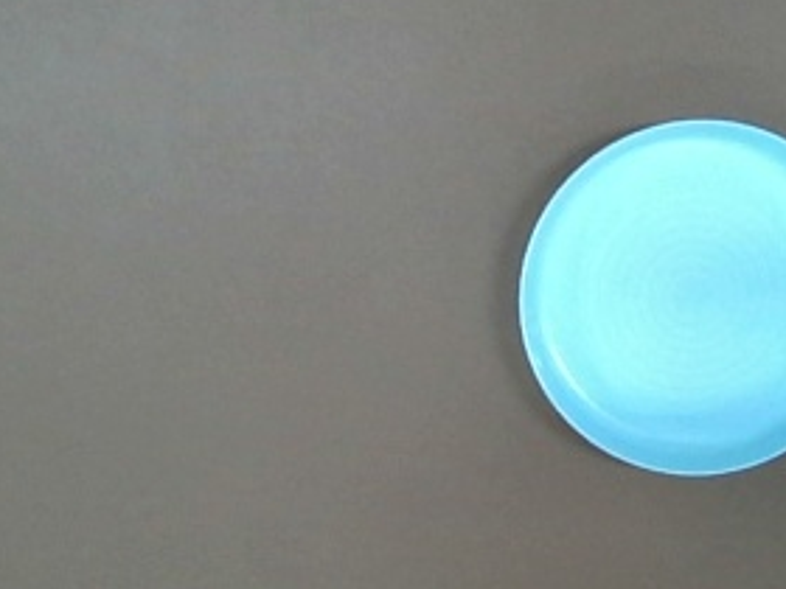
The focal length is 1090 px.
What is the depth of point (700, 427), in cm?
58.3
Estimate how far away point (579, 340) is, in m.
0.576
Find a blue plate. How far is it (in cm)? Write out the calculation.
Position in the image: (697, 276)
Opposite edges: (698, 122), (698, 475)
Apparent size = 475 - 122 = 353 px
Physical size ≈ 18.6 cm
Depth = focal length * physical size / apparent size = 1090 * 18.6 / 353 = 57.4 cm
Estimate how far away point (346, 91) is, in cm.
56.9
